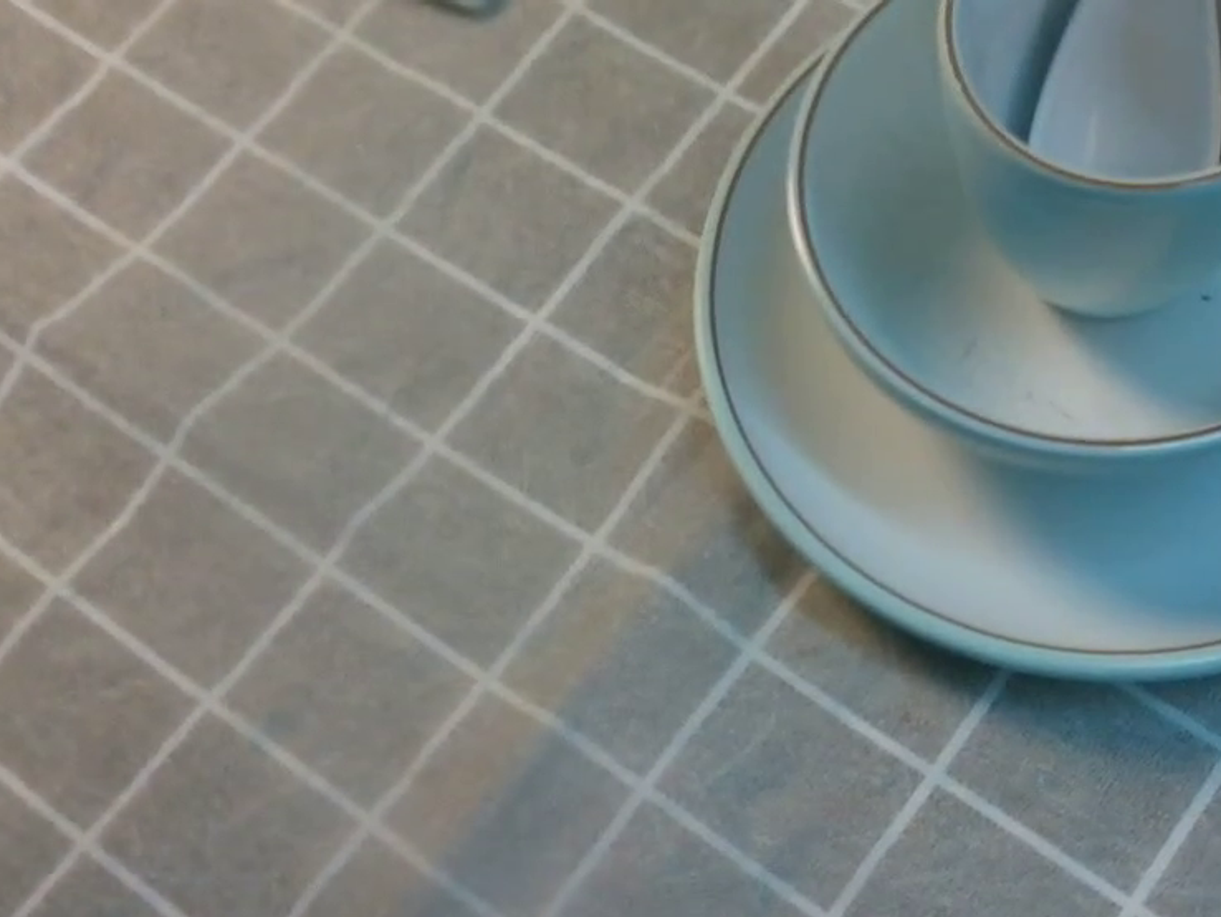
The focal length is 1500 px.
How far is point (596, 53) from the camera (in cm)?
39.0
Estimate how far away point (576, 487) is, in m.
0.348
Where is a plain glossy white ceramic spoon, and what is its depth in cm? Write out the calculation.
Pixel: (1129, 105)
Edges: (1043, 90), (1220, 90)
Apparent size = 1220 - 1043 = 177 px
True size ≈ 3.6 cm
Distance = focal length · true size / apparent size = 1500 · 3.6 / 177 = 30.5 cm
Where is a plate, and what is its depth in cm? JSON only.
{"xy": [1144, 573], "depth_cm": 32.0}
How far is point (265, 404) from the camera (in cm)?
36.2
